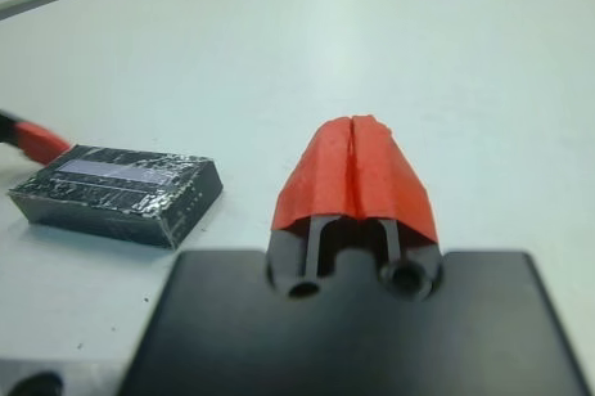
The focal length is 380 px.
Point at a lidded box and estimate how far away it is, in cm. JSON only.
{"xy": [118, 190], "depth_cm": 22.8}
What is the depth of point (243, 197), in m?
0.25
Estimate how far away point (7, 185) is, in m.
0.28
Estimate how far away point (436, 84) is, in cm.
36.2
